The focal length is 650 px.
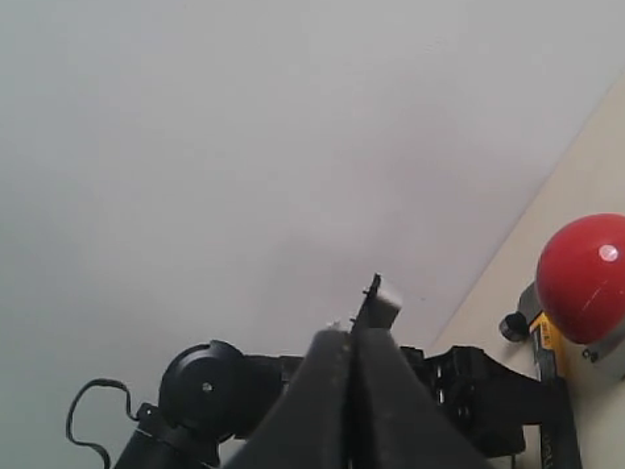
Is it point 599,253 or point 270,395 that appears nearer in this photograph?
point 599,253

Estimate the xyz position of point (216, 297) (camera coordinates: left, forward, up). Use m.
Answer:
(0.110, 0.765, -0.072)

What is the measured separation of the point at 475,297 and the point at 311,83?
0.308 metres

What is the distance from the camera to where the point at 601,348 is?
1.388ft

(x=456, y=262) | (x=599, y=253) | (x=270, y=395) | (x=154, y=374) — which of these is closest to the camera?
(x=599, y=253)

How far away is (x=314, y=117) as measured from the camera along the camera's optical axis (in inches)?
25.19

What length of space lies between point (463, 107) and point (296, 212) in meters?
0.208

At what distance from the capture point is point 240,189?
68.6 centimetres

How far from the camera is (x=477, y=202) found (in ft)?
2.251

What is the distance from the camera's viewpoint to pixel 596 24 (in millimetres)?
579

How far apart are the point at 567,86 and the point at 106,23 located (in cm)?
43.7

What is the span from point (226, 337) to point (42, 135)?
1.013 ft

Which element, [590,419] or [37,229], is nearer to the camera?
[590,419]

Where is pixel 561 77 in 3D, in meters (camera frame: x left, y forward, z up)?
(-0.239, 0.608, 0.151)

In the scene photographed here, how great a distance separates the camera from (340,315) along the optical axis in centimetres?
77.6

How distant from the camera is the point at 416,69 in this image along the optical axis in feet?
1.998

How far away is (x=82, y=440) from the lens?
0.897 metres

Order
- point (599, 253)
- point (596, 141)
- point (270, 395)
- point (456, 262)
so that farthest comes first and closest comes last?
point (456, 262) → point (596, 141) → point (270, 395) → point (599, 253)

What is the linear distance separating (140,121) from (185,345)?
0.292 metres

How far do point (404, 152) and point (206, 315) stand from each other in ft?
1.008

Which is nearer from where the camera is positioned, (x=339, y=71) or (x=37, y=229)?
(x=339, y=71)

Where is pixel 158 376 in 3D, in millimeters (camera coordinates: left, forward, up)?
(189, 833, -175)

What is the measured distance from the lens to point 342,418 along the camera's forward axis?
0.090 m
